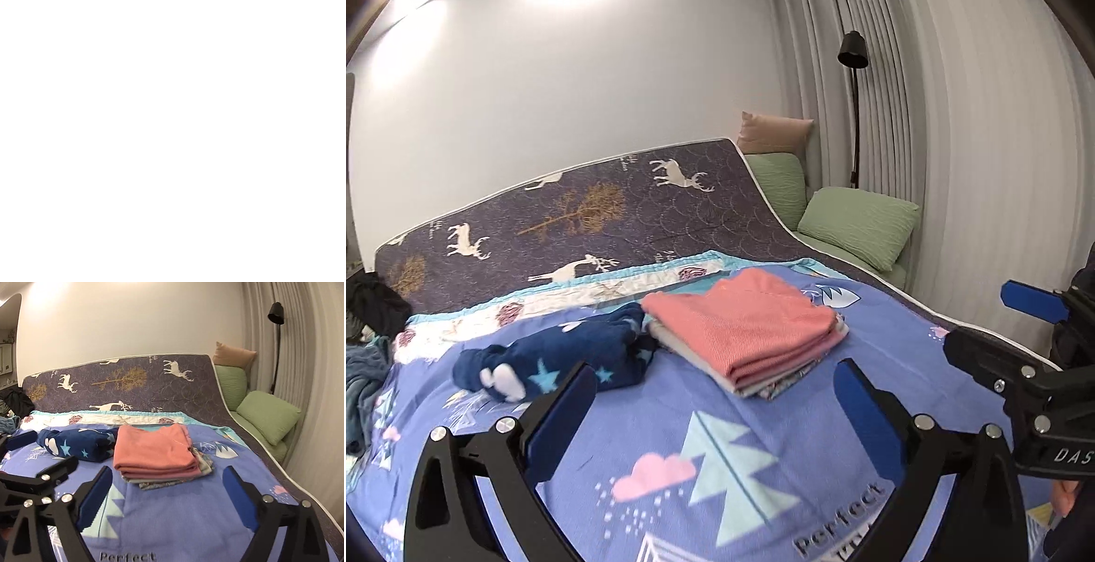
1. Next, the distance between the spot at (119, 322) and the spot at (105, 489). Use cm. Just the number.
148.6
2. What's the front-to-back distance from the folded pink garment at pixel (153, 453) to the bed at pixel (290, 486), relative to the camera? Use cm. Just the number.
6.0
3. Give me the range from the camera to the spot at (105, 489). Use cm. Just the number.
9.5
4. Of the spot at (287, 447) and the spot at (173, 368), which sits deeper in the scene?
spot at (173, 368)
5. Find the distance between the spot at (101, 339) and the camera. Use cm. Just the number.
116.0
6. Estimate how far from the lens the spot at (48, 401) is. Use cm. Just the number.
99.1
7. Tell me the distance between the folded pink garment at pixel (153, 453) and the bed at pixel (290, 486). Use cm. Just the number.
53.5
